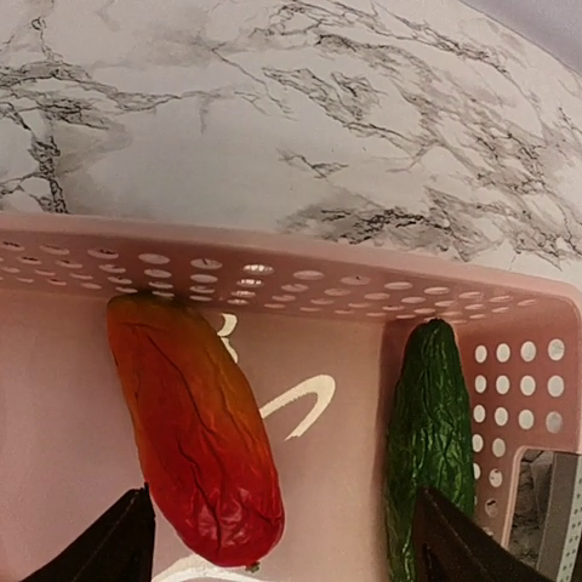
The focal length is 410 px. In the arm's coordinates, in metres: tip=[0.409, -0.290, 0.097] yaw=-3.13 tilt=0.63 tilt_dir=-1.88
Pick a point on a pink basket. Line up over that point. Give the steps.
Pink basket: pixel (10, 449)
Where the gripper would land: (255, 472)
Error right in the image ≈ -0.107 m
Error up in the image ≈ -0.004 m
Image right, in the arm's axes = (cos(yaw), sin(yaw)) = (cos(-3.13), sin(-3.13)) = (-1.000, -0.012)
Image up, in the arm's axes = (-sin(yaw), cos(yaw)) = (0.012, -1.000)
Move = error right · image right + error up · image up = -0.107 · (-1.000, -0.012) + (-0.004) · (0.012, -1.000) = (0.107, 0.005) m
Goal = tip + move = (0.409, -0.290) + (0.107, 0.005) = (0.516, -0.285) m
Distance to move = √(0.107² + 0.005²) = 0.107 m
Lined up to begin with (within 0.02 m)? 0.107 ≥ 0.02, so no
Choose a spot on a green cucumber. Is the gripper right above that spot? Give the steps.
Green cucumber: pixel (431, 431)
Where the gripper would land: (255, 472)
Error right in the image ≈ 0.075 m
Error up in the image ≈ 0.008 m
Image right, in the arm's axes = (cos(yaw), sin(yaw)) = (cos(-3.13), sin(-3.13)) = (-1.000, -0.012)
Image up, in the arm's axes = (-sin(yaw), cos(yaw)) = (0.012, -1.000)
Move = error right · image right + error up · image up = 0.075 · (-1.000, -0.012) + 0.008 · (0.012, -1.000) = (-0.075, -0.009) m
Goal = tip + move = (0.409, -0.290) + (-0.075, -0.009) = (0.334, -0.299) m
Distance to move = √((-0.075)² + (-0.009)²) = 0.076 m
Lined up (within 0.02 m)? 0.076 ≥ 0.02, so no
